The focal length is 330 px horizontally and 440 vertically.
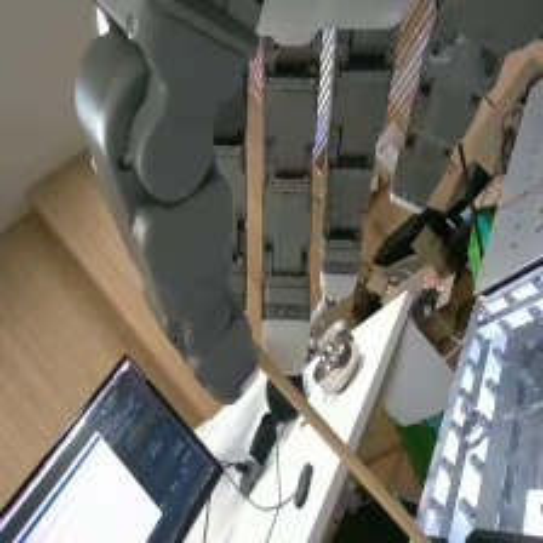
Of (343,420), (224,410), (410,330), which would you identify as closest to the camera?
(343,420)

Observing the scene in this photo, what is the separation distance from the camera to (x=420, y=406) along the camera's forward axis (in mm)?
659

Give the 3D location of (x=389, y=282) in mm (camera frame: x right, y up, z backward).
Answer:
(888, -70, -2590)

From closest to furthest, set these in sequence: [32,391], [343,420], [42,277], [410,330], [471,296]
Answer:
[343,420] < [410,330] < [471,296] < [32,391] < [42,277]

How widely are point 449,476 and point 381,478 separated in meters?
1.613

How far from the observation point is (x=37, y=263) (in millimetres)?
2414

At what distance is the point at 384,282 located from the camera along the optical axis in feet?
8.589

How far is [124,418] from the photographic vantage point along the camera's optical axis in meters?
0.780

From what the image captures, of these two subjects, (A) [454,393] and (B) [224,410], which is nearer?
(A) [454,393]

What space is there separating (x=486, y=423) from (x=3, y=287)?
2889mm

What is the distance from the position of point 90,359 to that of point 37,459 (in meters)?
0.529

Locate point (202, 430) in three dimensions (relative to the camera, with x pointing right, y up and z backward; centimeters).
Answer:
(-18.8, -31.2, -85.9)

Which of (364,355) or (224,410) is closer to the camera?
(364,355)

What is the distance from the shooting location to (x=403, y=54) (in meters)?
2.485

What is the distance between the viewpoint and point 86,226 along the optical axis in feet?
8.333

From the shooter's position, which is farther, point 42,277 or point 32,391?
point 42,277

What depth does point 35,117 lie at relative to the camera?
2.170 meters

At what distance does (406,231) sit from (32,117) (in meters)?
2.559

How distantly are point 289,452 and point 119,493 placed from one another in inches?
15.03

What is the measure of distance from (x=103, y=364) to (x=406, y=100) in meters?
2.745

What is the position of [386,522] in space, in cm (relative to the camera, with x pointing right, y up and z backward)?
(25.6, -43.6, -75.6)

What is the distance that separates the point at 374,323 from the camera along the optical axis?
0.755 metres

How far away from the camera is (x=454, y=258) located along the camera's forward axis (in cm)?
210.2
